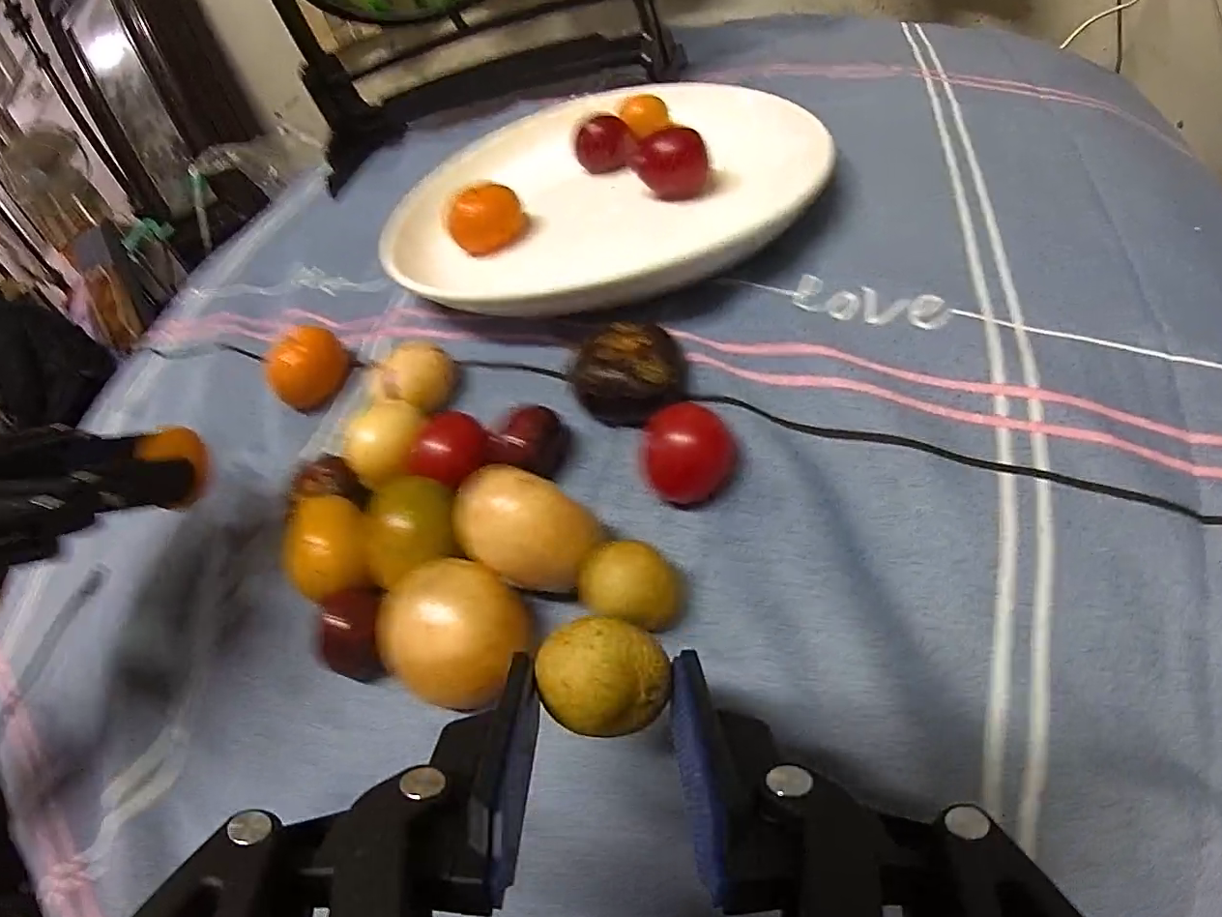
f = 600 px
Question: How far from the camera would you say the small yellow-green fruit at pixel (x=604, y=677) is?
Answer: I'd estimate 109 millimetres.

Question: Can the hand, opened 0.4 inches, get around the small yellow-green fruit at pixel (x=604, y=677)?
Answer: nope

